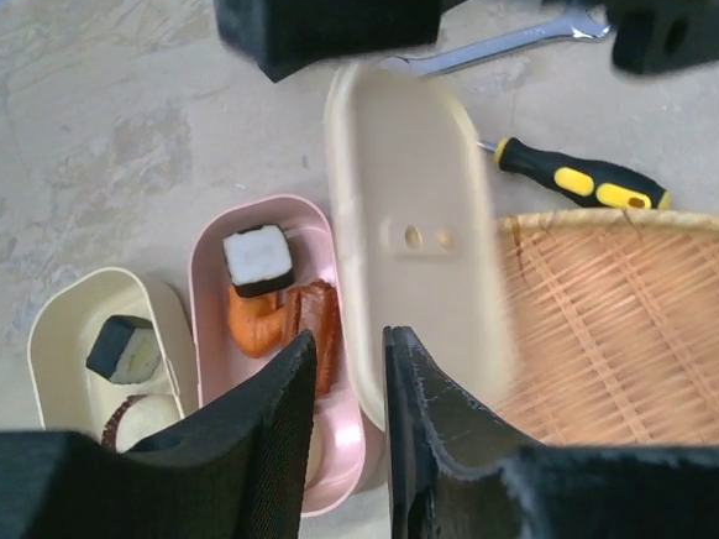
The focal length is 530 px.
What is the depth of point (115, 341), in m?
0.34
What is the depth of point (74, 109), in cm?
46.7
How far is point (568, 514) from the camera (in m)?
0.03
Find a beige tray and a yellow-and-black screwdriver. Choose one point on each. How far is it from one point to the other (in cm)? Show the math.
Beige tray: pixel (681, 309), depth ≈ 27.8 cm
Yellow-and-black screwdriver: pixel (598, 183), depth ≈ 30.0 cm
Offset in the image plane ≈ 7.7 cm
Depth offset = 30.0 − 27.8 = 2.2 cm
Distance = √(offset in the image plane² + depth offset²) = √(7.7² + 2.2²) = 8.0 cm
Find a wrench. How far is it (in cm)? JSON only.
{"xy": [572, 26], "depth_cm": 35.3}
